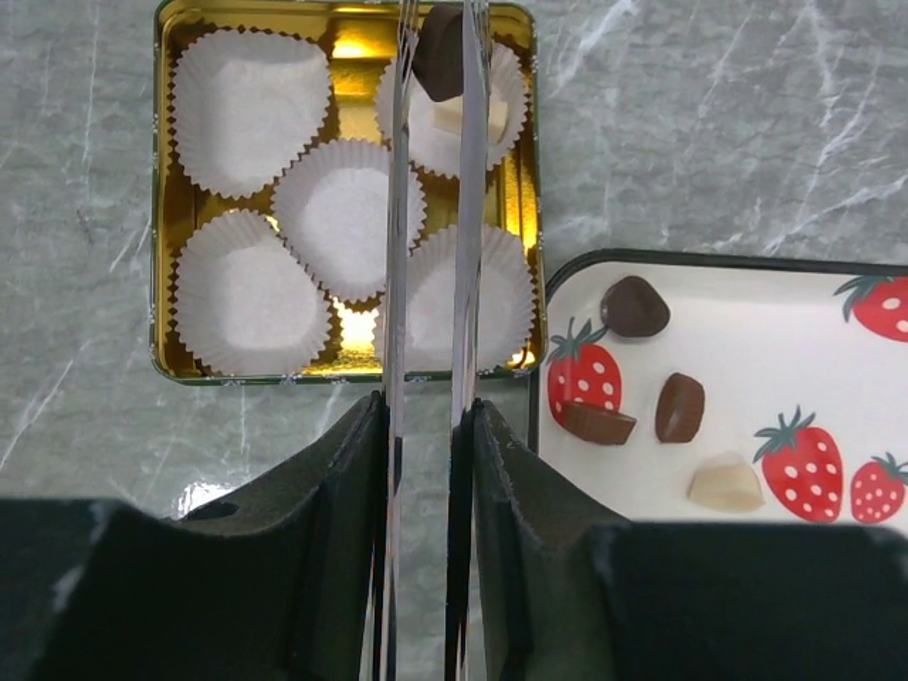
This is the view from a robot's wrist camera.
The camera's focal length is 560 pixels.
the dark brown chocolate at x=593, y=424 length ... 0.034 meters
distance from camera to the white strawberry tray at x=792, y=346 ... 0.308 meters
line length the dark brown chocolate at x=593, y=424 to the white strawberry tray at x=792, y=346 ... 0.129 meters
